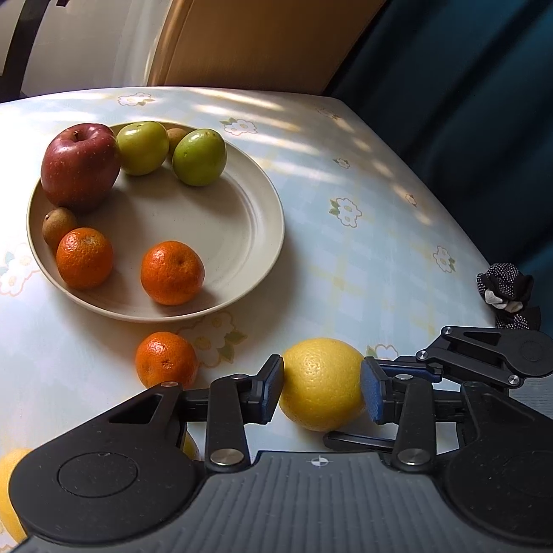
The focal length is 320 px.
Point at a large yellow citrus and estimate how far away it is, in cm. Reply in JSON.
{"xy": [320, 394], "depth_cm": 14.5}
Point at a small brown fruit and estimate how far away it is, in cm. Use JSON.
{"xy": [60, 221], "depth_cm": 14.3}
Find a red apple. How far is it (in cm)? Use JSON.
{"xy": [81, 162], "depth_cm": 14.2}
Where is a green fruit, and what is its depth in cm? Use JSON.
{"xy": [199, 156], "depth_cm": 21.5}
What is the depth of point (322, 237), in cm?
29.3
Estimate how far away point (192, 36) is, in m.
0.301
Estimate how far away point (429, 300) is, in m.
0.325
